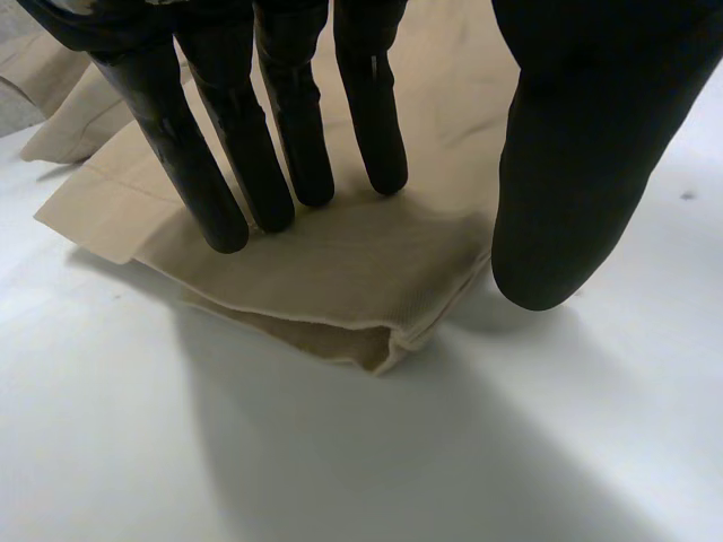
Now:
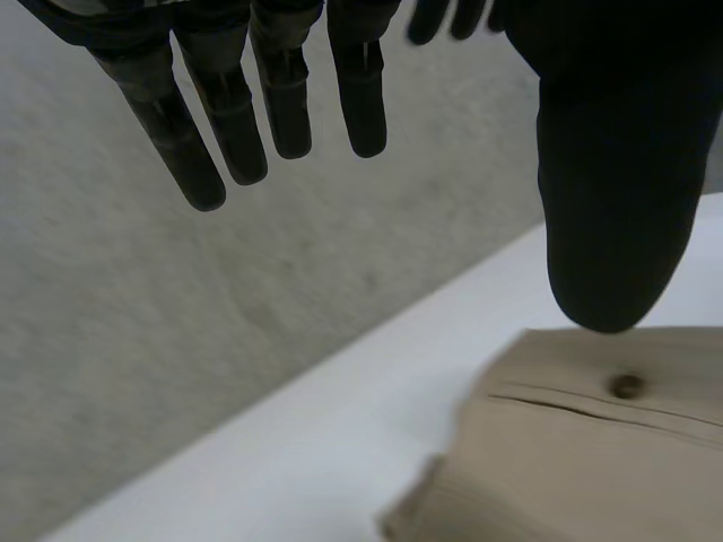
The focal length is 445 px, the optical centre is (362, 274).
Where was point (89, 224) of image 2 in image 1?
out of view
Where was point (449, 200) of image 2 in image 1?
out of view
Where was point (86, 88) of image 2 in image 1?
out of view
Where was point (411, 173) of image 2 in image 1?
out of view
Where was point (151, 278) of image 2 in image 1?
out of view
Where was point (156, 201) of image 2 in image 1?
out of view
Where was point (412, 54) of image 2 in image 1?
out of view
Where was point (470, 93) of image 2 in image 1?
out of view
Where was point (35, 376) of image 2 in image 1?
out of view
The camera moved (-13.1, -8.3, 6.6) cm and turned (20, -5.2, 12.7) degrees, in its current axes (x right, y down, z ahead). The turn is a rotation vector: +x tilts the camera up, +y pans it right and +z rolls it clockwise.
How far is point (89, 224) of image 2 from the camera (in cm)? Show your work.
Match in image 1: out of view, so can't triangulate
Depth by eye ≈ 52.7 cm
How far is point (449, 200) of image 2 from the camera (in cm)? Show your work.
Match in image 1: out of view, so can't triangulate
Depth by eye ≈ 77.8 cm
